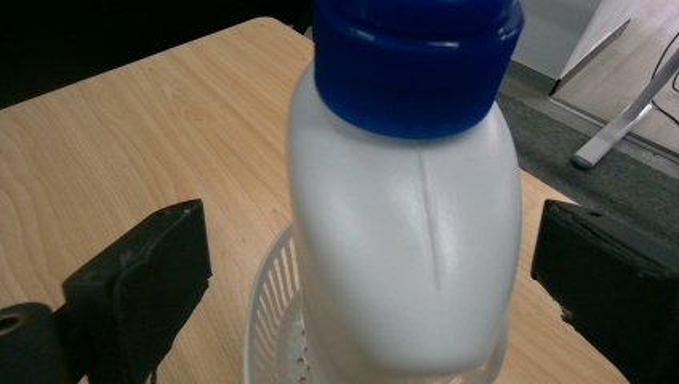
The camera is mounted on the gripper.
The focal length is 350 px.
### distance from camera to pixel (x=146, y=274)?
6.5 centimetres.

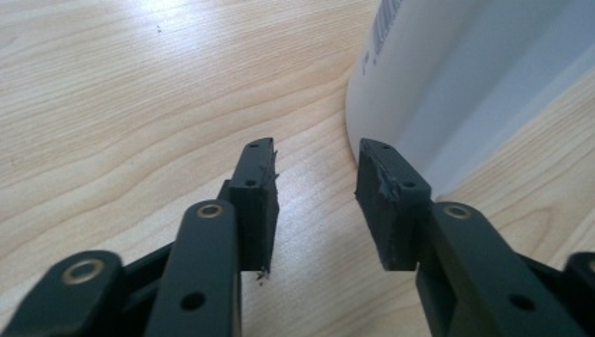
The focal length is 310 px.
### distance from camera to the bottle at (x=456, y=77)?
9.2 centimetres.

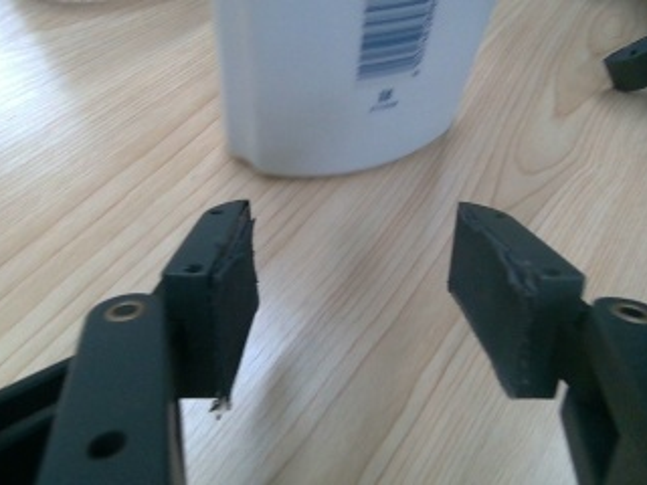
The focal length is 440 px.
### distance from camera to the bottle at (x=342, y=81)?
13.9 centimetres.

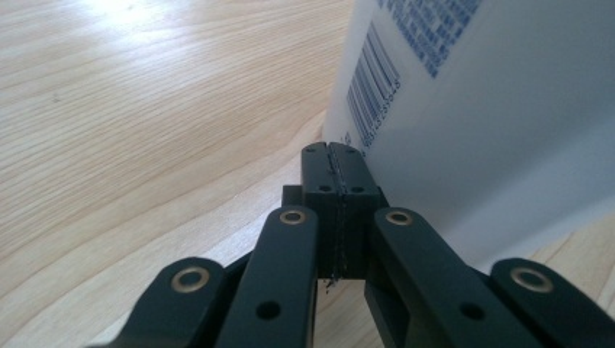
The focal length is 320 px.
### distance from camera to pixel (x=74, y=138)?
14.3 centimetres.

